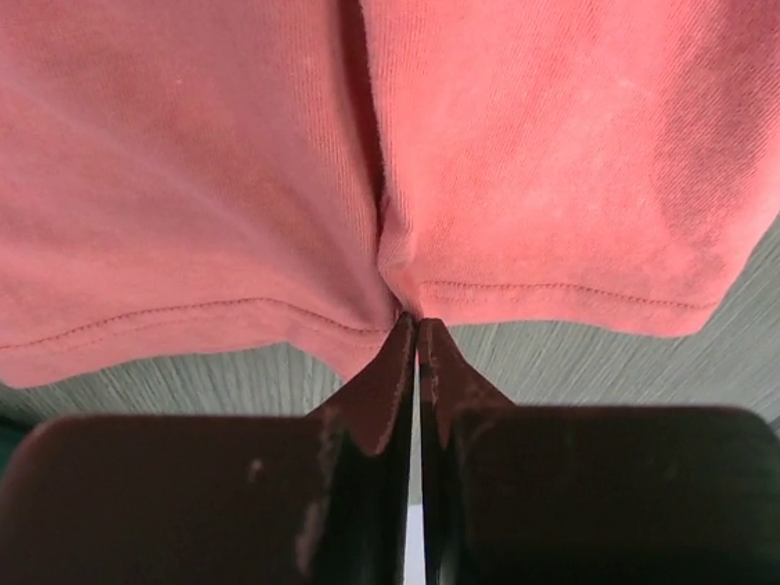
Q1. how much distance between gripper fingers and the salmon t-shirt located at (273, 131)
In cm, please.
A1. 6.5 cm

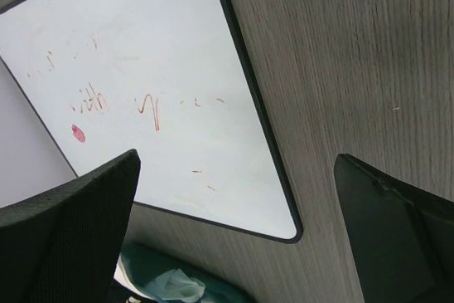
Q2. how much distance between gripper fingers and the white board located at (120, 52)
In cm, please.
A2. 21.4 cm

